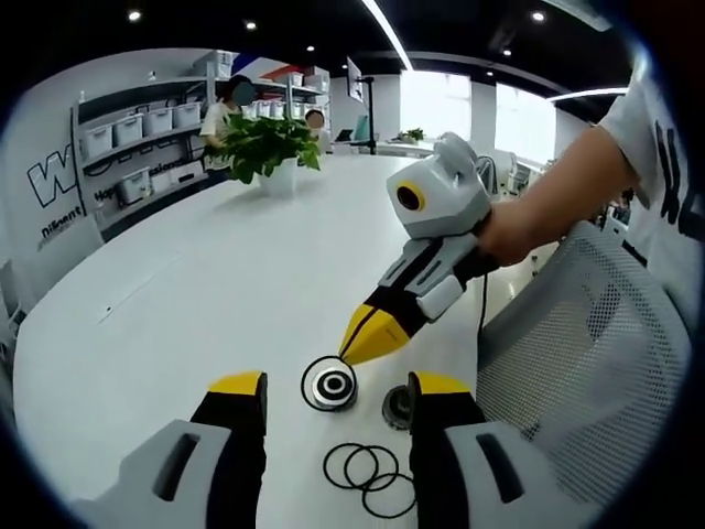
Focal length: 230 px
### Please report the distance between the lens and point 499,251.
176 millimeters, roughly.

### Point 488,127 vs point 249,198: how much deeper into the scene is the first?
Roughly 3060 millimeters.

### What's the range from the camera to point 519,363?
That's 184 millimeters.

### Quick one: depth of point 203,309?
That's 293 millimeters.

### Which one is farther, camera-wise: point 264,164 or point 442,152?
Point 264,164 lies farther out.

